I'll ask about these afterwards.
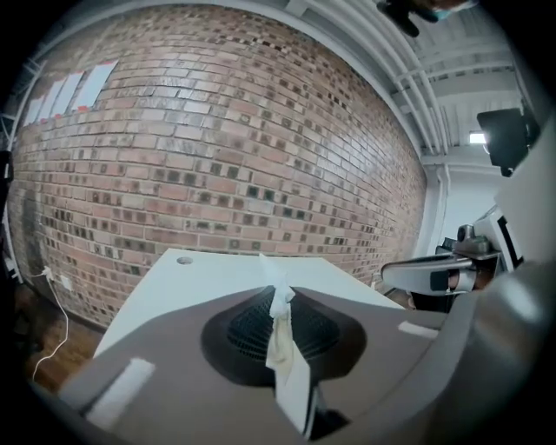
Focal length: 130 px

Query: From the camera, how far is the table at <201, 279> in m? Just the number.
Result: 0.333
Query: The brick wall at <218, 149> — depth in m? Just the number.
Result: 0.459
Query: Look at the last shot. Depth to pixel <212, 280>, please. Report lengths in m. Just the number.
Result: 0.346
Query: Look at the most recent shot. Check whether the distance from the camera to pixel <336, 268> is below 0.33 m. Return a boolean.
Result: false
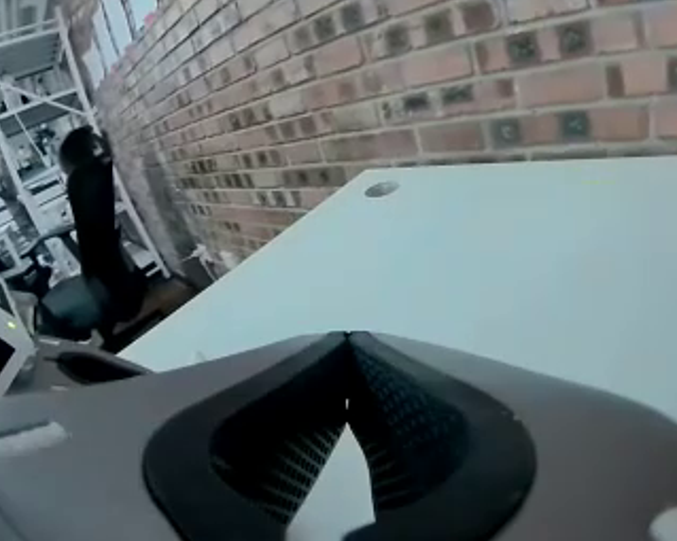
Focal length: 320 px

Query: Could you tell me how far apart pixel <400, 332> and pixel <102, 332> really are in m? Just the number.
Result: 1.541
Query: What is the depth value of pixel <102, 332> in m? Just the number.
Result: 1.309
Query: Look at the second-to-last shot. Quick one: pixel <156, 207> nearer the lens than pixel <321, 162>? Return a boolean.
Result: true
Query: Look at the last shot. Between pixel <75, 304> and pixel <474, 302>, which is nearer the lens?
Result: pixel <474, 302>
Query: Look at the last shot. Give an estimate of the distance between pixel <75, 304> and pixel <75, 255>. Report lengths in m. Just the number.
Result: 0.419
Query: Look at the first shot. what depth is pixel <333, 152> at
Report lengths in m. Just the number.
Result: 0.674
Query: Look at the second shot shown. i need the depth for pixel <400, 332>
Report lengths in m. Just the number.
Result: 0.258
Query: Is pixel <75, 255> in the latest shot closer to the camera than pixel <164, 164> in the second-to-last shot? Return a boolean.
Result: false
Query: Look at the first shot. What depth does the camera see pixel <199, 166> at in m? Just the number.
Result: 0.445
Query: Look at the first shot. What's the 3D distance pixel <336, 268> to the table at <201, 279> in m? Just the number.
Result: 0.617
